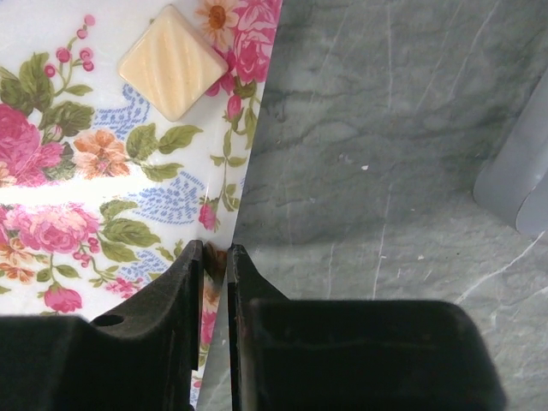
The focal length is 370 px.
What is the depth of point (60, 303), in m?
0.163
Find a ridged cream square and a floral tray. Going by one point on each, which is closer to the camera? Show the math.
Ridged cream square: at (171, 66), depth ≈ 11.4 cm
Floral tray: at (43, 193), depth ≈ 14.1 cm
Depths: 11.4 < 14.1
Answer: ridged cream square
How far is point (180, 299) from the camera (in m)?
0.091
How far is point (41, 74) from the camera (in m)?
0.123
